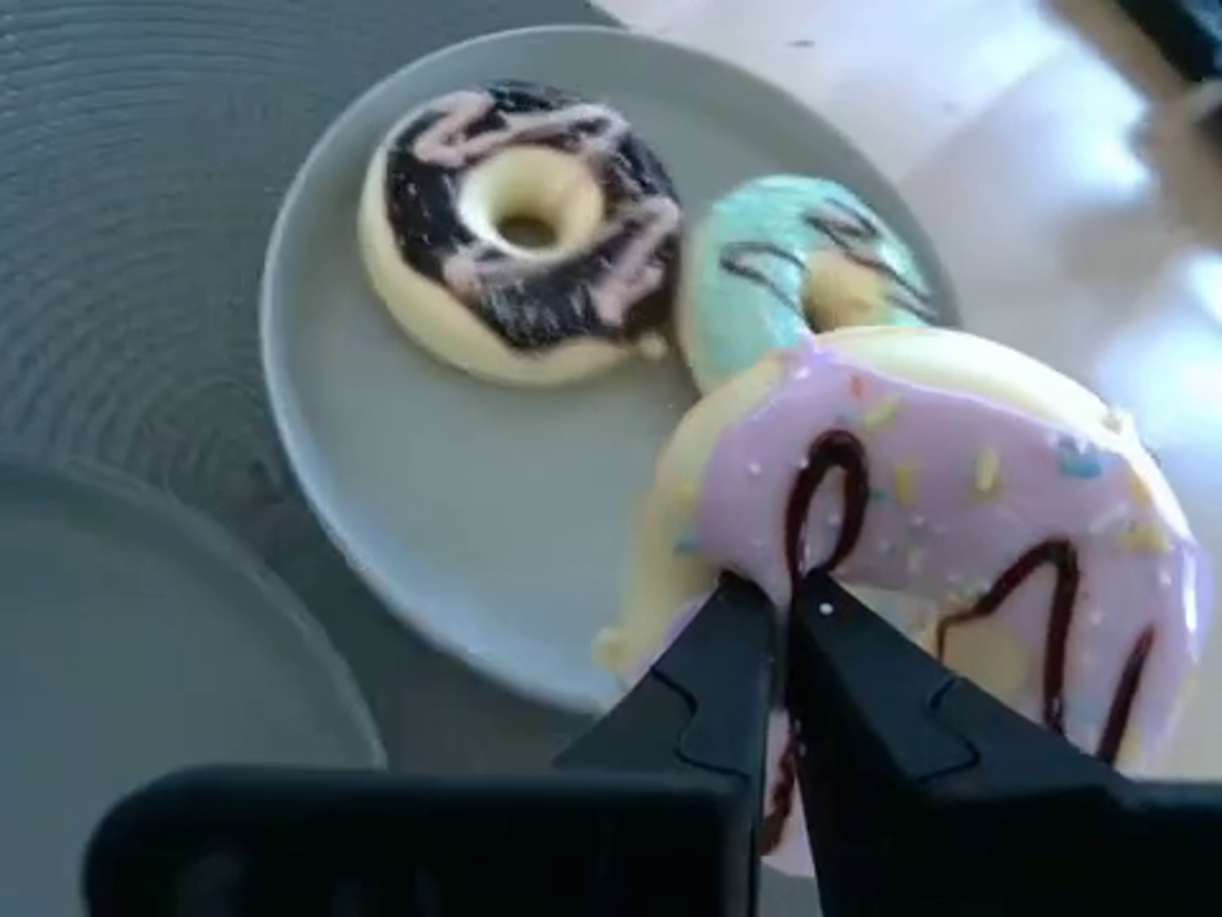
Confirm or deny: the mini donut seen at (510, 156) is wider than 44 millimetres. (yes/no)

yes

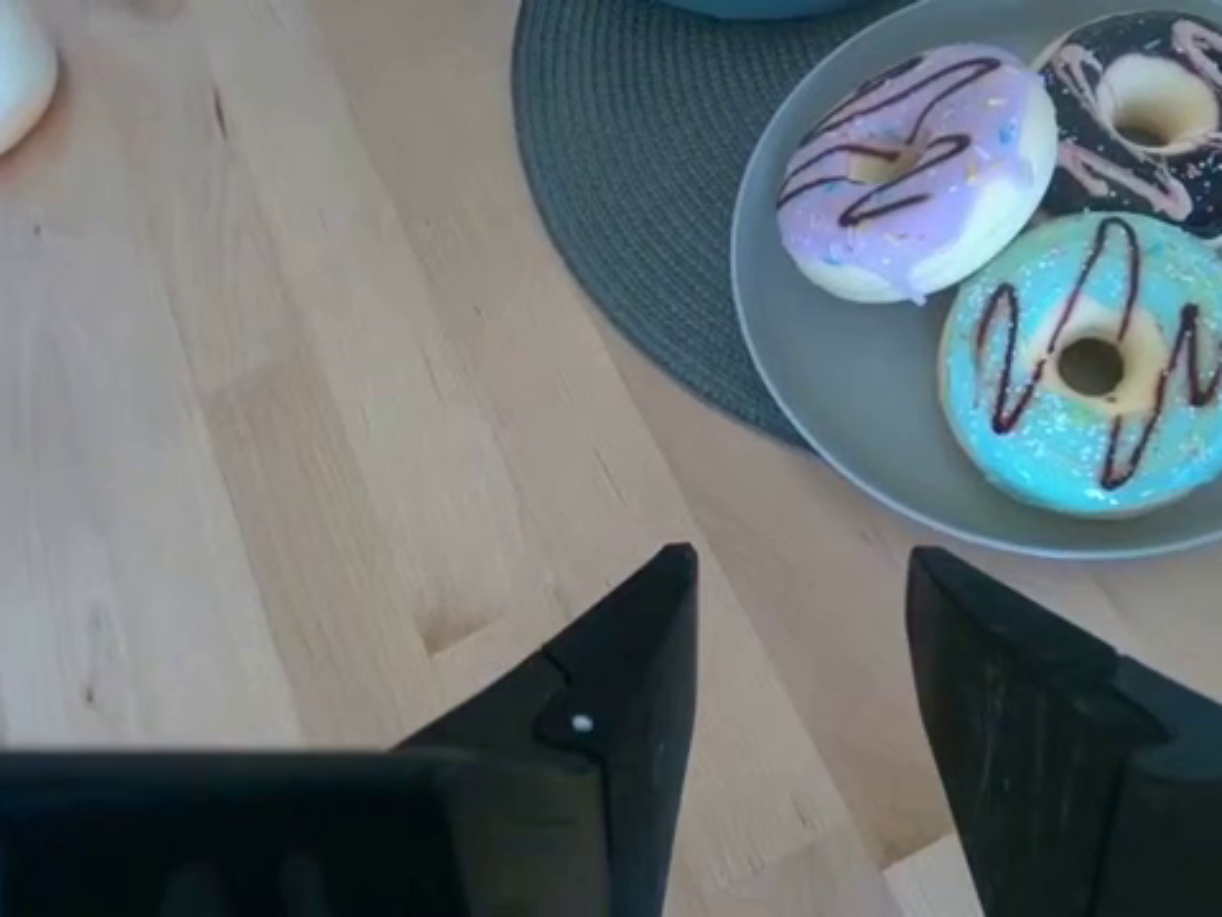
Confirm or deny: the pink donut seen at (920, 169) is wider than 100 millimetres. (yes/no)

no

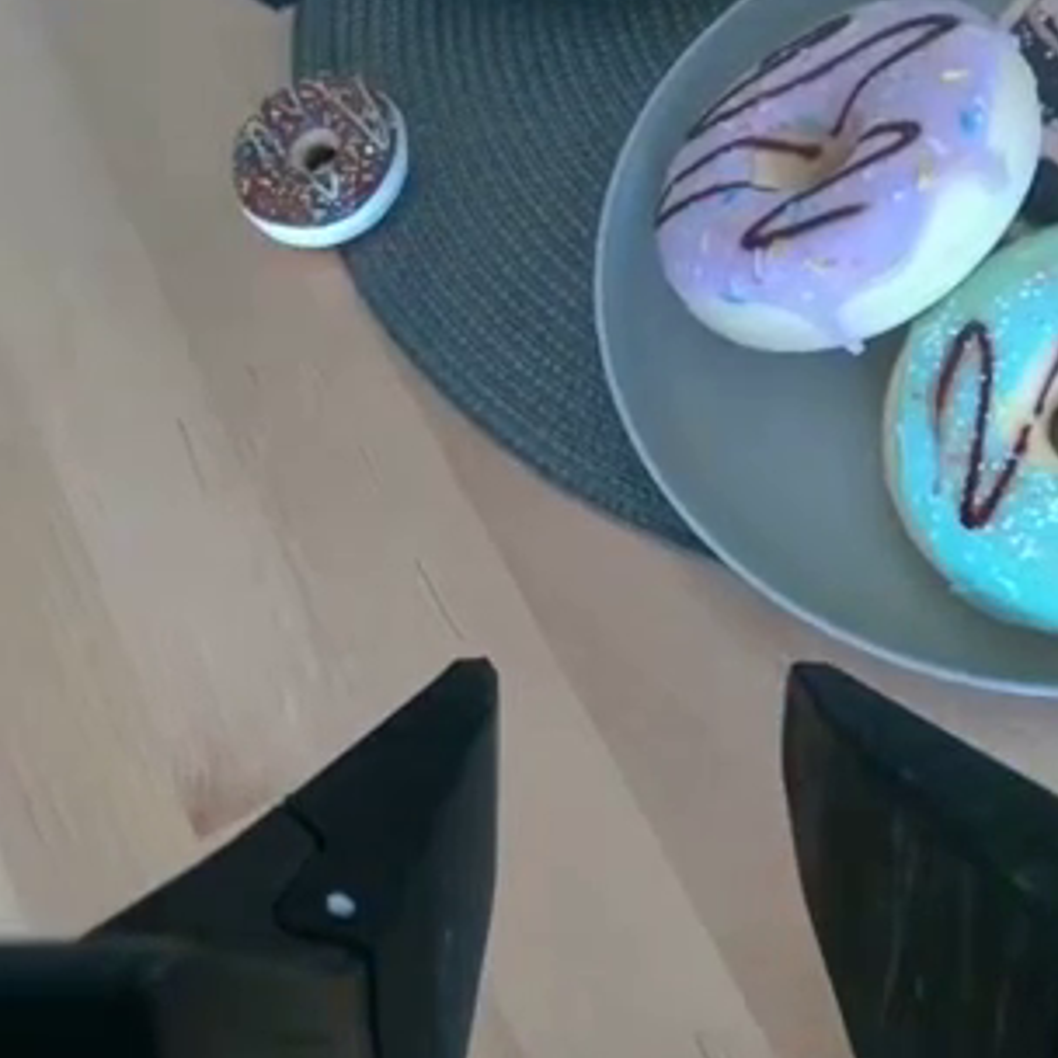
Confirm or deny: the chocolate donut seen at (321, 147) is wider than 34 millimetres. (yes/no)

yes

